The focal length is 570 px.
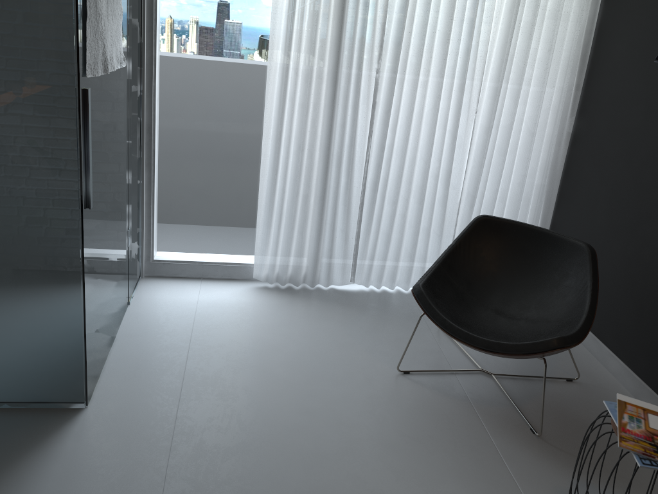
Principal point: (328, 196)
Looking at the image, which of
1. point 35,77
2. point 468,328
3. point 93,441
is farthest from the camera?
point 468,328

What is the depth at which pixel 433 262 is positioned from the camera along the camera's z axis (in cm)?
356

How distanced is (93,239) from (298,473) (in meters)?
1.18

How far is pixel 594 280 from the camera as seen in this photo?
264 centimetres

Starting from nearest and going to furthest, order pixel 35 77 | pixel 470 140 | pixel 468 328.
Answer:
pixel 35 77 → pixel 468 328 → pixel 470 140

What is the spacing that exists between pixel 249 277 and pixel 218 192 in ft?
1.86

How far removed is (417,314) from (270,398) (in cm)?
117

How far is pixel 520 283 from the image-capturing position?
2887 millimetres

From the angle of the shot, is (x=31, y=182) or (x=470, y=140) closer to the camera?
(x=31, y=182)

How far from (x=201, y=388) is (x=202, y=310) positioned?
684 millimetres

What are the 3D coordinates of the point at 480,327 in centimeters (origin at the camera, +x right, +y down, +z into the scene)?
(71, 62, 268)

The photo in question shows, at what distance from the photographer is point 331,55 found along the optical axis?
3123 millimetres

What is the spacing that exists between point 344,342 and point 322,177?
94 centimetres

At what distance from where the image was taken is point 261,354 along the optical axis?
2.77m

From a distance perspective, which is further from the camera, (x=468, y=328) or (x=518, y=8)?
(x=518, y=8)

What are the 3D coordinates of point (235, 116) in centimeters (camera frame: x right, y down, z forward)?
(-54, -46, 326)

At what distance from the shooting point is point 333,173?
10.9 ft

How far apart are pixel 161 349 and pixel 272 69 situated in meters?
1.54

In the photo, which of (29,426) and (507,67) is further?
(507,67)

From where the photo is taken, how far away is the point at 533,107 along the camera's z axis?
3341mm

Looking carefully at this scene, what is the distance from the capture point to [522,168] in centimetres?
344

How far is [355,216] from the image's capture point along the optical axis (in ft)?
11.2

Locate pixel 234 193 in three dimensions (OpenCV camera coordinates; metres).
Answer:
(-0.56, -0.01, 3.40)
